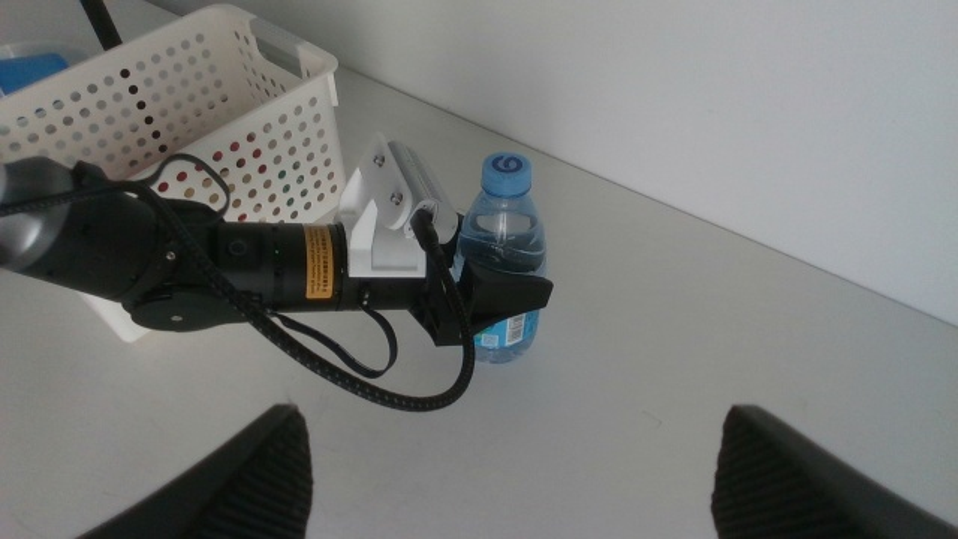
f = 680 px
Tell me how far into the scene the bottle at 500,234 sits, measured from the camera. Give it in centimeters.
45.5 centimeters.

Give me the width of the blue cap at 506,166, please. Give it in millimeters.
31 millimeters.

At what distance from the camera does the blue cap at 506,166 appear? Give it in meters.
0.442 meters.

